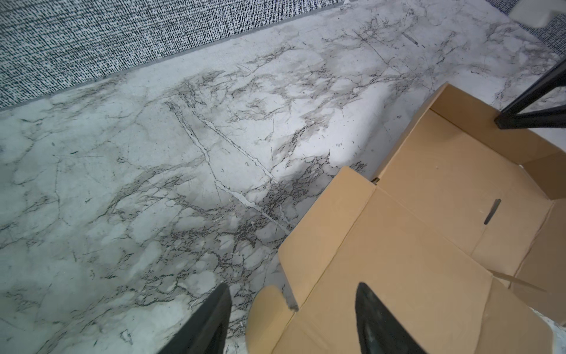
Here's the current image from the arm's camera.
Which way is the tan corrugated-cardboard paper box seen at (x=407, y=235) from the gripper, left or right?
right
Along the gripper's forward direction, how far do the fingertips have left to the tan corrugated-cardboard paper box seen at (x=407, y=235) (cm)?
approximately 11.8 cm
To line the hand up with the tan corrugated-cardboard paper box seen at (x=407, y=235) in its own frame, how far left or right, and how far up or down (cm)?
13.9 cm to the right and 7.1 cm down
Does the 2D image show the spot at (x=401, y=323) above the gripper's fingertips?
no
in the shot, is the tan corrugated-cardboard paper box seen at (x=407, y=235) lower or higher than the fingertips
higher
